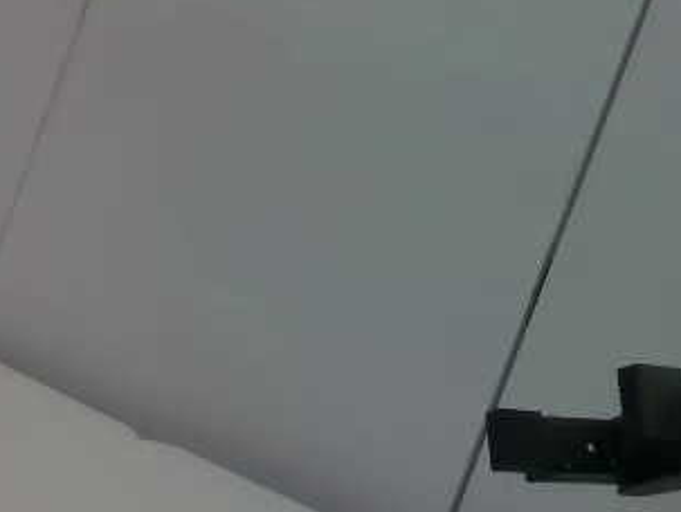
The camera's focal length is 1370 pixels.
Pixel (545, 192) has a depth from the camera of 89 centimeters.
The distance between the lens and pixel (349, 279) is 93 centimeters.
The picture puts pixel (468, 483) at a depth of 89 centimeters.
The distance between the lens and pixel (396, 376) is 91 centimeters.
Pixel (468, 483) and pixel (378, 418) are 8 centimeters apart.
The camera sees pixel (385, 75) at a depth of 93 centimeters.
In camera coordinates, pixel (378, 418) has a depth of 92 centimeters.
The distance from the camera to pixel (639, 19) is 87 centimeters.
